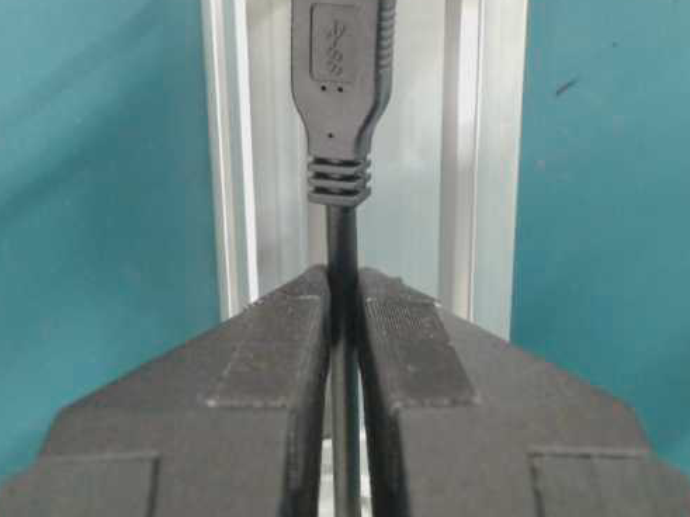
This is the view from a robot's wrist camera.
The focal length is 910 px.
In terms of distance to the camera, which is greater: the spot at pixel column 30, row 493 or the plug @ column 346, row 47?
plug @ column 346, row 47
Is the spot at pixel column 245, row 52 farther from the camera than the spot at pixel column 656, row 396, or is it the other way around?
spot at pixel column 656, row 396
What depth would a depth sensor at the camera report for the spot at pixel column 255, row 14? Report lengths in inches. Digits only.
6.3
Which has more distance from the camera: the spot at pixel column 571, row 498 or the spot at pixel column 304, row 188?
spot at pixel column 304, row 188
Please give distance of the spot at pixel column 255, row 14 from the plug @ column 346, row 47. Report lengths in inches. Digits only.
0.9
